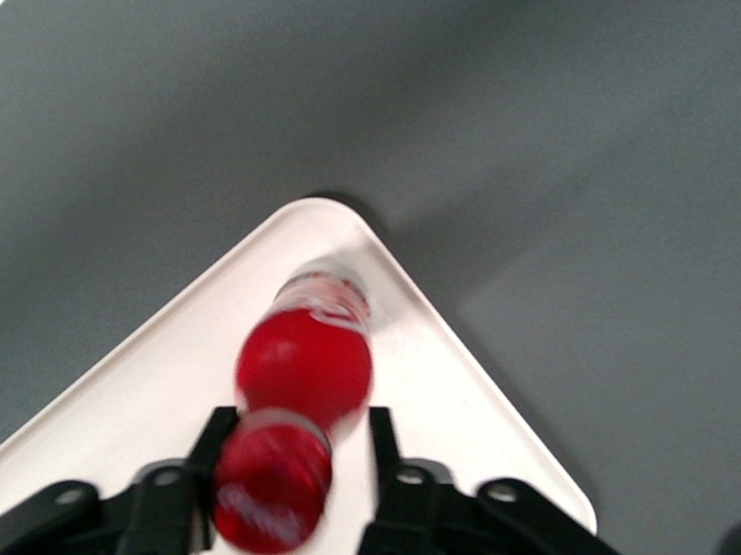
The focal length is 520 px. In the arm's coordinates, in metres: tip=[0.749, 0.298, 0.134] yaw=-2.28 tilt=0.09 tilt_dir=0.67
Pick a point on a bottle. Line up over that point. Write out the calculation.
Bottle: at (302, 371)
Going straight down, the gripper lands at: (296, 434)
Offset right in the picture ≈ 0.001 m
Offset up in the picture ≈ 0.018 m
Picture right, in the arm's axes = (cos(yaw), sin(yaw)) = (cos(-2.28), sin(-2.28)) = (-0.651, -0.759)
Picture up, in the arm's axes = (-sin(yaw), cos(yaw)) = (0.759, -0.651)
Move = offset right × picture right + offset up × picture up = 0.001 × (-0.651, -0.759) + 0.018 × (0.759, -0.651) = (0.013, -0.012) m
Target = tip + move = (0.749, 0.298) + (0.013, -0.012) = (0.762, 0.286) m
Distance to move = √(0.013² + (-0.012)²) = 0.018 m
Lined up before moving (within 0.02 m)? 0.018 < 0.02, so yes
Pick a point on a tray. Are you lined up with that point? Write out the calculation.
Tray: at (123, 432)
Going straight down, the gripper lands at: (296, 434)
Offset right in the picture ≈ -0.136 m
Offset up in the picture ≈ -0.072 m
Picture right, in the arm's axes = (cos(yaw), sin(yaw)) = (cos(-2.28), sin(-2.28)) = (-0.651, -0.759)
Picture up, in the arm's axes = (-sin(yaw), cos(yaw)) = (0.759, -0.651)
Move = offset right × picture right + offset up × picture up = -0.136 × (-0.651, -0.759) + (-0.072) × (0.759, -0.651) = (0.034, 0.150) m
Target = tip + move = (0.749, 0.298) + (0.034, 0.150) = (0.783, 0.448) m
Distance to move = √(0.034² + 0.150²) = 0.154 m
Lined up (within 0.02 m)? 0.154 ≥ 0.02, so no
